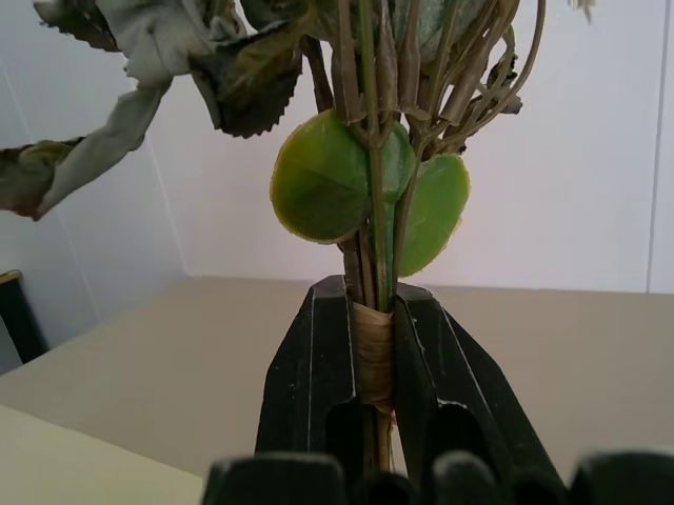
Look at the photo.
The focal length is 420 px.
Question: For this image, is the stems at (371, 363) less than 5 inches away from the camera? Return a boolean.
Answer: True

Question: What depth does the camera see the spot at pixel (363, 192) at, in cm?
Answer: 8.1 centimeters from the camera.

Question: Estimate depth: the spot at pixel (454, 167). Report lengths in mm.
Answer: Estimated at 92 millimeters.

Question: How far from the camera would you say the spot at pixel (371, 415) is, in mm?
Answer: 81 millimeters from the camera.

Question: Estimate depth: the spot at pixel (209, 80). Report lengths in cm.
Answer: I'd say 8.3 centimeters.

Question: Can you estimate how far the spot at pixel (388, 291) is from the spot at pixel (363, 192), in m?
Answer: Straight line: 0.021 meters.

